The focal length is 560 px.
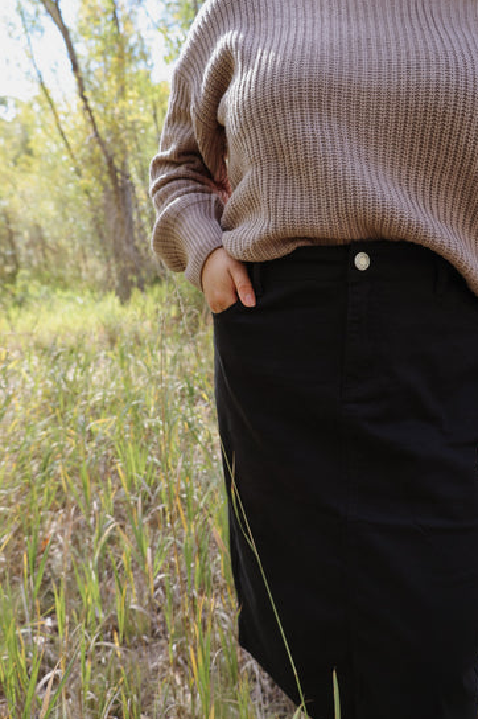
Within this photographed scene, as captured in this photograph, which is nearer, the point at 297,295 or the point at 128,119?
the point at 297,295

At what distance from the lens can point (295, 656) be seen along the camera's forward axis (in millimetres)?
1042

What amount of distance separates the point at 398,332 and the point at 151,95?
3.89 metres

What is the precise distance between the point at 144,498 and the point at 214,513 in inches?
21.3

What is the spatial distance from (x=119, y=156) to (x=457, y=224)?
17.3 feet

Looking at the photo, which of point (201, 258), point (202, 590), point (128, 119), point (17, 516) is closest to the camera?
point (201, 258)

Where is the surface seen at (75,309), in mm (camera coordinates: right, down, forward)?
(-1433, -436, 4962)

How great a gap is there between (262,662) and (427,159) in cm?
101

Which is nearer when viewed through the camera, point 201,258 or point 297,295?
point 297,295

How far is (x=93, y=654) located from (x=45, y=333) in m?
2.81

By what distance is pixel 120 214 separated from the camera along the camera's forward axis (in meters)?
5.64

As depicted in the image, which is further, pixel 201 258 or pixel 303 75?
pixel 201 258

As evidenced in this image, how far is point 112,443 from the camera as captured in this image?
2.16 meters

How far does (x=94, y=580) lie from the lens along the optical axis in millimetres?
1337

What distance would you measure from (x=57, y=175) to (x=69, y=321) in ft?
23.7

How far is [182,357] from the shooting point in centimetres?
234

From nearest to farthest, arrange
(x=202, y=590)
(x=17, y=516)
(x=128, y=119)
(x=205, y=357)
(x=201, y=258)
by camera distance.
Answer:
(x=201, y=258)
(x=202, y=590)
(x=17, y=516)
(x=205, y=357)
(x=128, y=119)

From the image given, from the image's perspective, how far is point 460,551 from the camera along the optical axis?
0.89m

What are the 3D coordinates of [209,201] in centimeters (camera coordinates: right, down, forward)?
(-6, -32, 113)

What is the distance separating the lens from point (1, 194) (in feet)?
36.1

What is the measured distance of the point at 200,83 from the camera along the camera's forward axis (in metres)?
1.09

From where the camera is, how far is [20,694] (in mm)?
1168

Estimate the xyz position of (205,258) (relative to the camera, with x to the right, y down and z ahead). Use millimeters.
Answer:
(-64, -193, 1068)
